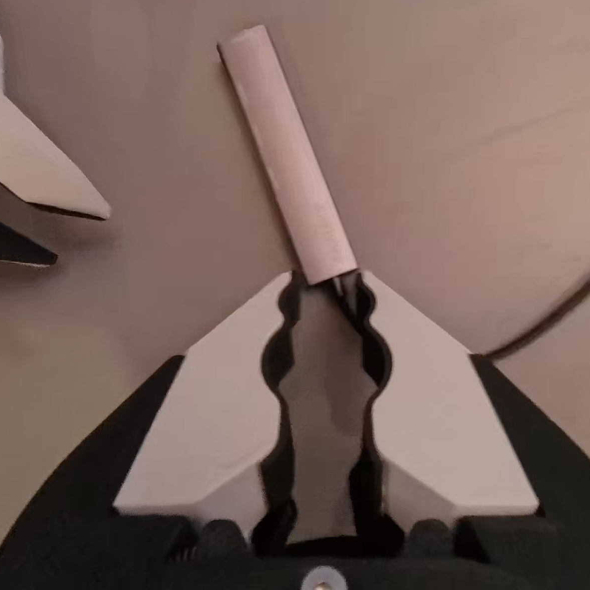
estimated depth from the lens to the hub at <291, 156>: 16.2 cm
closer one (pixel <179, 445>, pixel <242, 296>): Pixel <179, 445>
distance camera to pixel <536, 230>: 14.4 cm
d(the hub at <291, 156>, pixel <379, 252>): 5.1 cm
